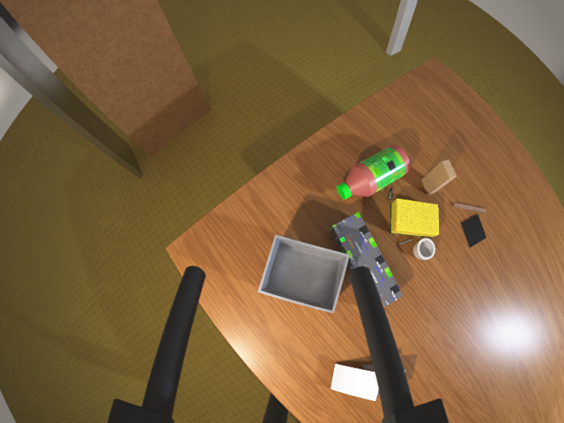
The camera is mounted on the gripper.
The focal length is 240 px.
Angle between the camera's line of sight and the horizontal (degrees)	74
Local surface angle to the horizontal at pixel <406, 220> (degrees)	0
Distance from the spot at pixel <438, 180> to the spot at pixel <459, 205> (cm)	10.7
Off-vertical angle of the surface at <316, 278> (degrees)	90
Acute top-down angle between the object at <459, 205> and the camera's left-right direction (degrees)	9
